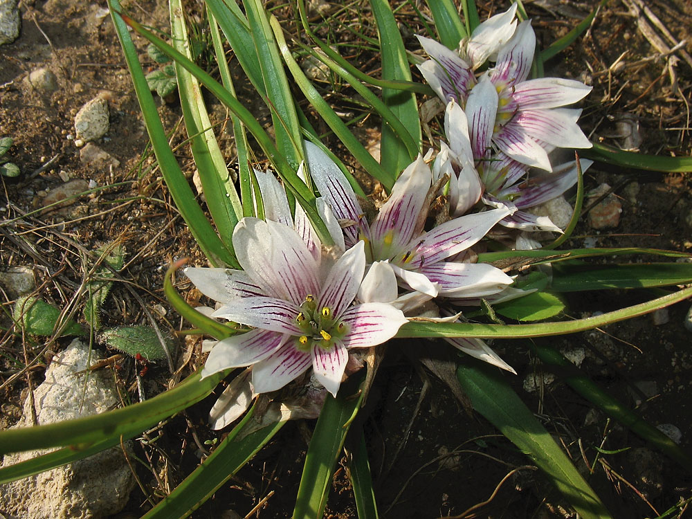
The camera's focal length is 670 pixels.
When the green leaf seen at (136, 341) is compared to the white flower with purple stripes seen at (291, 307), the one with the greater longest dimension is the white flower with purple stripes.
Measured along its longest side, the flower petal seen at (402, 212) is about 0.025 metres.
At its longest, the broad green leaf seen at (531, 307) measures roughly 0.017 metres.
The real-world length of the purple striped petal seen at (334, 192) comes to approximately 0.027 metres.
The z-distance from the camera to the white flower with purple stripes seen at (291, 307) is 0.151 metres.
